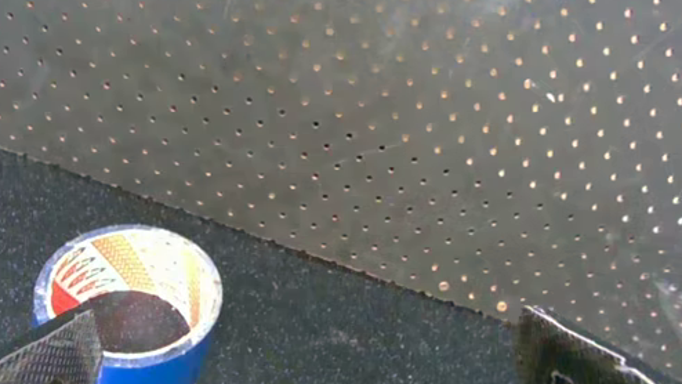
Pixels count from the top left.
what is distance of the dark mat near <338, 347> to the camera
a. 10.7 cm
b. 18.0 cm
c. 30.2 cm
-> c.
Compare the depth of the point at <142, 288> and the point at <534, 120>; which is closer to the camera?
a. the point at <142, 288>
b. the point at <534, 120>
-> a.
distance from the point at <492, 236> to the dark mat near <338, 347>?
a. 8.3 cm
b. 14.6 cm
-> b.
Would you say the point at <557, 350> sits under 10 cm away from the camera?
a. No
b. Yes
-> b.
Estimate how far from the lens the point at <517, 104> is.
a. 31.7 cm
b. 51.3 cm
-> a.
